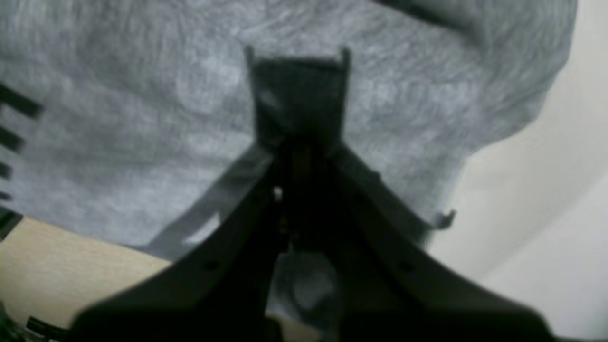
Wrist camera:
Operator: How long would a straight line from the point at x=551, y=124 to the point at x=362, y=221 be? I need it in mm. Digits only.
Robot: 122
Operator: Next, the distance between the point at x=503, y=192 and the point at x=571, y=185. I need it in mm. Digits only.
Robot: 39
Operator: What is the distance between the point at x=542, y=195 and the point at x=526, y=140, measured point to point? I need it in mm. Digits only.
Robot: 42
